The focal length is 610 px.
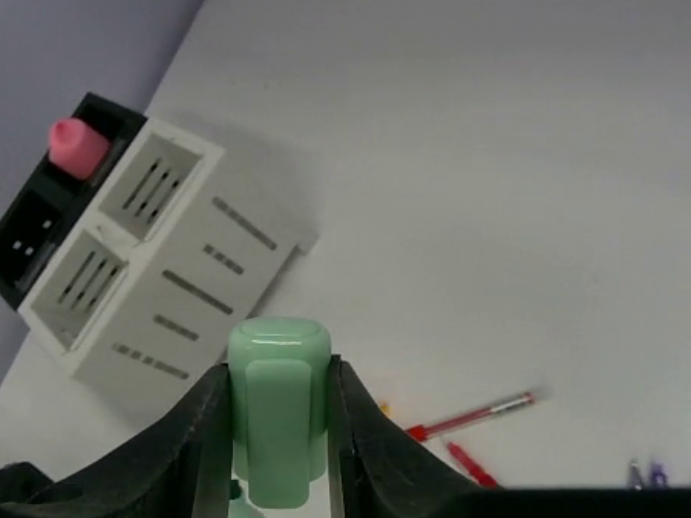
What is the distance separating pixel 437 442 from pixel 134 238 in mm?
247

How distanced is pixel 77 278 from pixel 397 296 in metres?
0.250

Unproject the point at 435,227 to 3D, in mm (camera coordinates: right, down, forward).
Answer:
(67, -23, 464)

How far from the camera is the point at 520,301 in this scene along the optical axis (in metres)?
0.408

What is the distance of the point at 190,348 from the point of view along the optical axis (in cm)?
45.4

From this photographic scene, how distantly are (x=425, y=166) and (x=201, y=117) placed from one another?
11.66 inches

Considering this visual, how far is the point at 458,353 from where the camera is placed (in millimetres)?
411

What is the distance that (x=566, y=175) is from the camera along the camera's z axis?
434 mm

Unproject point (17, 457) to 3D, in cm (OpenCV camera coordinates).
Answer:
(-33.0, 19.9, 57.2)

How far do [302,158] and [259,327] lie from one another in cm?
43.9

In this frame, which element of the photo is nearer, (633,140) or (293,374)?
(293,374)

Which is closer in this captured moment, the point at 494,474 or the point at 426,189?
the point at 494,474

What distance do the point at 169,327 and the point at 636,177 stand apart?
1.096 ft

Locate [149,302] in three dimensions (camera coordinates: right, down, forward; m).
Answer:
(-0.137, 0.030, 0.412)

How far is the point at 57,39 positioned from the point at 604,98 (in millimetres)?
549

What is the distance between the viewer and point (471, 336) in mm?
412

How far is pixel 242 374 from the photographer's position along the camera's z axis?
0.440 feet

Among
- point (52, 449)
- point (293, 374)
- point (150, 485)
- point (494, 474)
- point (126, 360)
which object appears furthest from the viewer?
point (52, 449)

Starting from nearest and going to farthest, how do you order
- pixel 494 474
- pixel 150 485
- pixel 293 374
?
pixel 150 485 → pixel 293 374 → pixel 494 474

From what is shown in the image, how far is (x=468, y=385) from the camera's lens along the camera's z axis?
15.67 inches

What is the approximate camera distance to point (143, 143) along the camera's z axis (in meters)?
0.467

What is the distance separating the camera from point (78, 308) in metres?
0.473

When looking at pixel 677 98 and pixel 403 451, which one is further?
pixel 677 98
